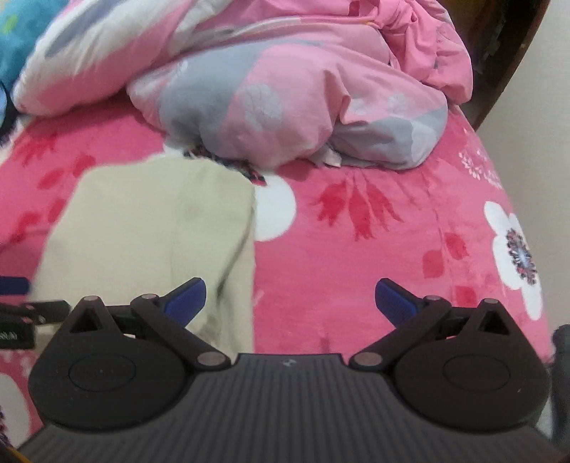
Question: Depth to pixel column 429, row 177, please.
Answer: 39.5 cm.

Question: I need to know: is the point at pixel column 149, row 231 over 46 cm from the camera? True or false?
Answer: False.

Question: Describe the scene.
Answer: A bed is covered with a pink sheet that has darker pink leaf and white flower patterns. A folded cream-colored piece of fabric lies on the left, with a bunched pink, grey and white cloth behind it. Black gripper jaws with blue tips are visible at the bottom.

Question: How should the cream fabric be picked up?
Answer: Pinch a folded edge gently and lift slowly.

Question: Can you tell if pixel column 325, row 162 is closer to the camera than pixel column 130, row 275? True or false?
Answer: False.

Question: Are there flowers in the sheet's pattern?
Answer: Yes, white ones.

